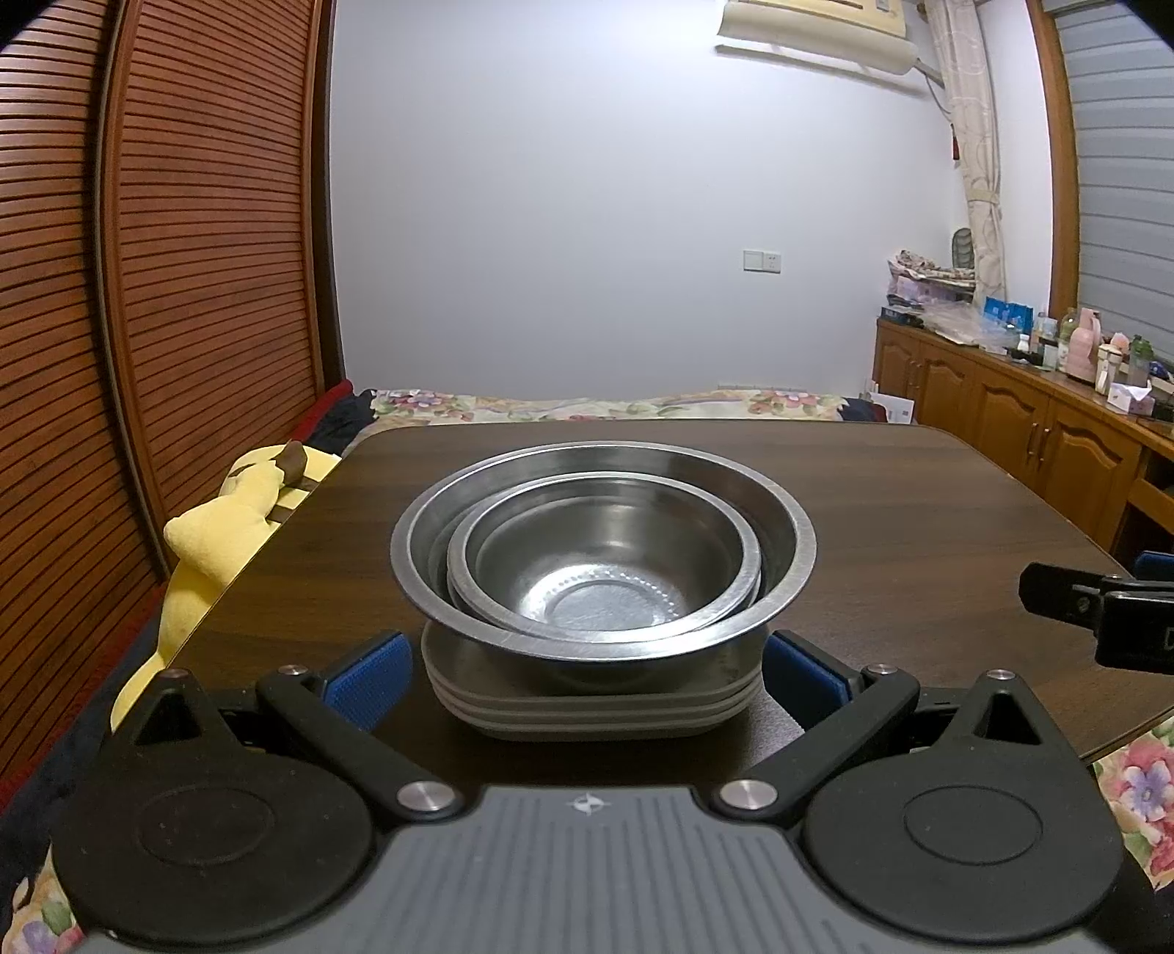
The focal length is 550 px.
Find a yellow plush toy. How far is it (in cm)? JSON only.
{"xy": [218, 534], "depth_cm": 46.2}
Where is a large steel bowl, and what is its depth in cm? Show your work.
Position in the image: (422, 534)
Edges: (390, 558), (815, 546)
Apparent size = √((815 − 390)² + (558 − 546)²) = 425 px
Physical size ≈ 15.8 cm
Depth = focal length × physical size / apparent size = 550 × 15.8 / 425 = 20.4 cm
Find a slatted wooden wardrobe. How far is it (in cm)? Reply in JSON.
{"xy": [165, 282], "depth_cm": 63.8}
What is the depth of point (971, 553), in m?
0.327
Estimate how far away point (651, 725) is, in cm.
18.0
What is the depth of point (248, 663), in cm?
24.1
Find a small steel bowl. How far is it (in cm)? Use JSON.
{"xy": [596, 555], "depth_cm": 26.1}
